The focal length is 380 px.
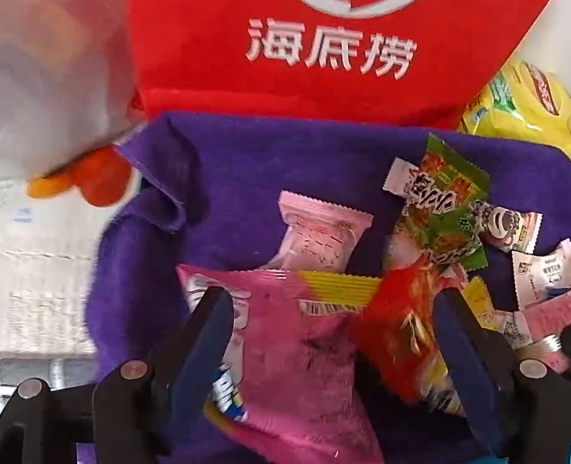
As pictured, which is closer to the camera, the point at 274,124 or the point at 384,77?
the point at 384,77

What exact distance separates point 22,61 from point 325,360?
0.20 meters

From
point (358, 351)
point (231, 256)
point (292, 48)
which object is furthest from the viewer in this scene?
point (231, 256)

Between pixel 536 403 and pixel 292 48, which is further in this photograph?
pixel 292 48

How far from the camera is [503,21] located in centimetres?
16.4

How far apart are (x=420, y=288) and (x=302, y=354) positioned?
6.7cm

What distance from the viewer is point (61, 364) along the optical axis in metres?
0.17

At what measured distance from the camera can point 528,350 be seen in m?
0.16

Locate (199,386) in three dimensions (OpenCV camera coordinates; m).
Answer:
(-0.022, 0.038, 0.087)

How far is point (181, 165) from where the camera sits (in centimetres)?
22.1

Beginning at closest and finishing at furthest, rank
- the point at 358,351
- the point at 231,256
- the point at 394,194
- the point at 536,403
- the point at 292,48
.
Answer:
the point at 536,403 < the point at 358,351 < the point at 292,48 < the point at 231,256 < the point at 394,194

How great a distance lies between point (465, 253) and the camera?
8.30 inches

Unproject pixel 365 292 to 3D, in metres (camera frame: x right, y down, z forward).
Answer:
(0.037, 0.029, 0.176)

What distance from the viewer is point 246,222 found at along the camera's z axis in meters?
0.23

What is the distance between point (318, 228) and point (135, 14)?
5.97 inches

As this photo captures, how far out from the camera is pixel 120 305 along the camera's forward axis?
0.16 metres

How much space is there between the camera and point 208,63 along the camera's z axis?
0.20 m

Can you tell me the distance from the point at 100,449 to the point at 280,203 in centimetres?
17.3

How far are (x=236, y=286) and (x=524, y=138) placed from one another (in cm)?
26.4

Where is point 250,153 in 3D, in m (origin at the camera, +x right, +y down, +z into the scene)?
(-0.023, -0.050, 0.240)

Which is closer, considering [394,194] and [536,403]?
[536,403]

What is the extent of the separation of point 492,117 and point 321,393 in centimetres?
24.8

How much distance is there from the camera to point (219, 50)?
0.19m
